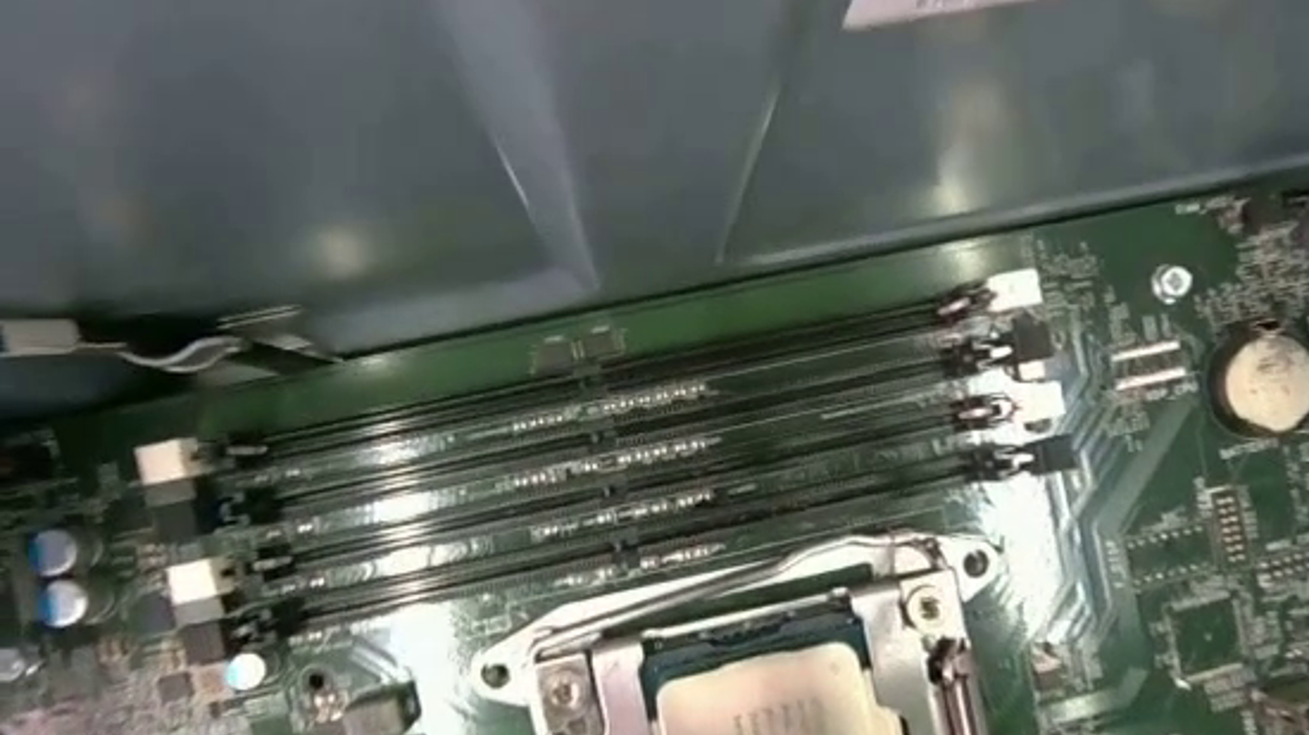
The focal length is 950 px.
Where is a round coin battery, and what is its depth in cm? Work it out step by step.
Location: (1260, 379)
Edges: (1222, 341), (1302, 422)
Apparent span = sqrt((1302 - 1222)**2 + (422 - 341)**2) = 114 px
True span ~ 2.3 cm
Depth = focal length * true span / apparent span = 950 * 2.3 / 114 = 19.2 cm
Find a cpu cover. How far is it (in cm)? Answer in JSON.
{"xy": [915, 667], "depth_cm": 17.8}
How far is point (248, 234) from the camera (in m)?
0.11
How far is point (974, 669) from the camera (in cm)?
18.2
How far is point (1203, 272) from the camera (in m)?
0.19
